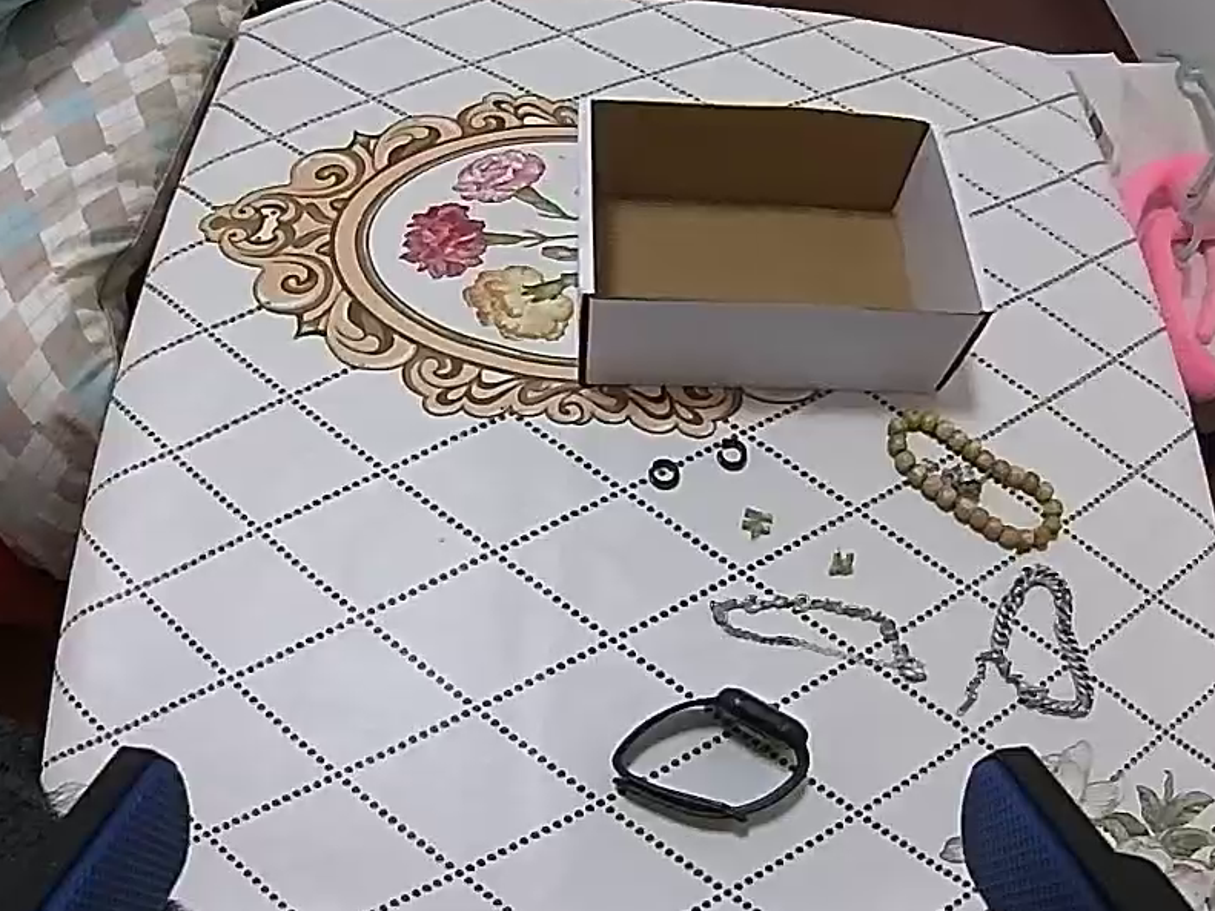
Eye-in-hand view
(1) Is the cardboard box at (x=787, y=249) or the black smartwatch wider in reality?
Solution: The cardboard box.
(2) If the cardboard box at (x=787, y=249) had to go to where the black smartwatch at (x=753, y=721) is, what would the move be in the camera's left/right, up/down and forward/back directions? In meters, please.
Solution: 0.039 m to the left, 0.215 m down and 0.105 m back.
